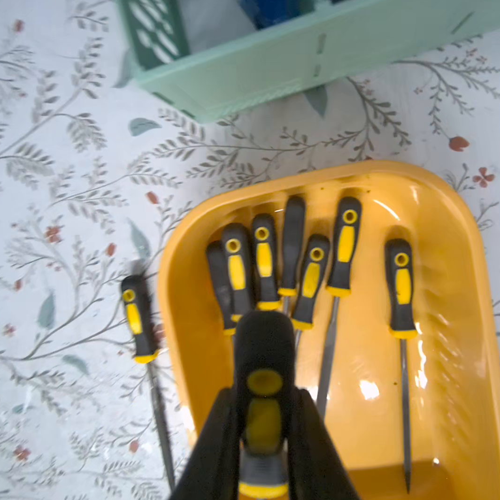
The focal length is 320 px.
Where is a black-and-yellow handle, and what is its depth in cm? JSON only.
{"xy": [314, 265], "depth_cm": 21.0}
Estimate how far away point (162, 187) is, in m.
0.234
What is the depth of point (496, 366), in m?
0.155
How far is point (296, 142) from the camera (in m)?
0.221
